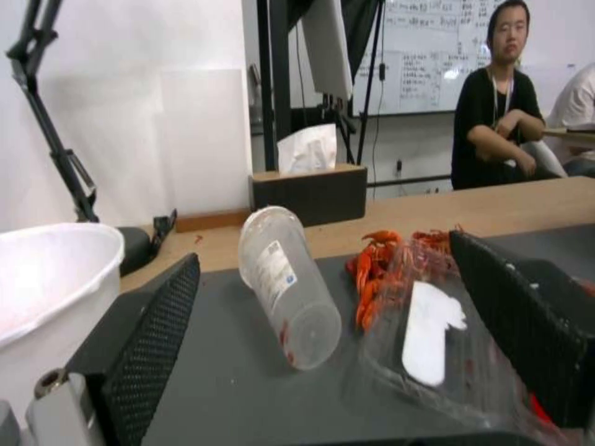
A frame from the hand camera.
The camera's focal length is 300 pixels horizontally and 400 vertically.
Q: Estimate depth: point column 437, row 425.
A: 226 millimetres
Q: Of the two, point column 402, row 230 and point column 410, row 88, which one is farther back?
A: point column 410, row 88
Q: Need to know the nearer one: point column 365, row 88 or point column 341, row 401.
A: point column 341, row 401
Q: How far off is point column 124, row 126 from whoever took this picture?
A: 599 millimetres
Q: What depth would a depth sensor at the camera report for point column 55, row 340?
A: 208 millimetres
